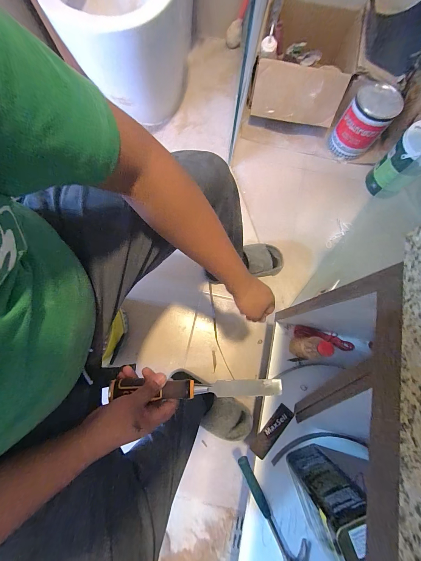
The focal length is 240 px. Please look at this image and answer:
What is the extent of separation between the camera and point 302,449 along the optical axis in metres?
0.596

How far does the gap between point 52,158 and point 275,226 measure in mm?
863

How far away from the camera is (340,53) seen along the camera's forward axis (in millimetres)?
1056

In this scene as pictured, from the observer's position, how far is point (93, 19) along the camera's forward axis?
24.45 inches

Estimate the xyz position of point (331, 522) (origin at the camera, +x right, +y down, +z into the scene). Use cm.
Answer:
(19.1, 38.3, 38.6)

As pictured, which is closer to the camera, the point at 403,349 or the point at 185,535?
the point at 403,349

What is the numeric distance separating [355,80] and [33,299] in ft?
3.935

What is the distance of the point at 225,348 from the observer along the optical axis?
2.688 ft

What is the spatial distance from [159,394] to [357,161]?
1.173 meters

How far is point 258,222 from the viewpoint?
98.3 centimetres

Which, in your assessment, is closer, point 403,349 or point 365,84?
point 403,349

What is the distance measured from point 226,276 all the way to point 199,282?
46.7 cm

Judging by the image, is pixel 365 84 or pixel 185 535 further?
pixel 365 84

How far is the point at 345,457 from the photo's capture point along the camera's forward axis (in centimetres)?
61.0

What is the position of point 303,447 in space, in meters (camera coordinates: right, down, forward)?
(0.228, 0.409, 0.599)

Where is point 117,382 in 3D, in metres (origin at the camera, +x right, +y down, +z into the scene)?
(-0.148, 0.163, 0.389)

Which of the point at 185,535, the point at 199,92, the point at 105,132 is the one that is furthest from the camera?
the point at 199,92

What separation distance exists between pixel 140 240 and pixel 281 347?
49.0 centimetres

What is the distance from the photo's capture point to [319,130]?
39.98 inches

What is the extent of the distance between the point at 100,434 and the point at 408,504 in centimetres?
32.6

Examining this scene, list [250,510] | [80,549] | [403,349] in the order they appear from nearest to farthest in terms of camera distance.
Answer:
[403,349]
[80,549]
[250,510]

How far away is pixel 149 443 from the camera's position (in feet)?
1.670

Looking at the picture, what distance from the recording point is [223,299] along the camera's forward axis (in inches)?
33.82
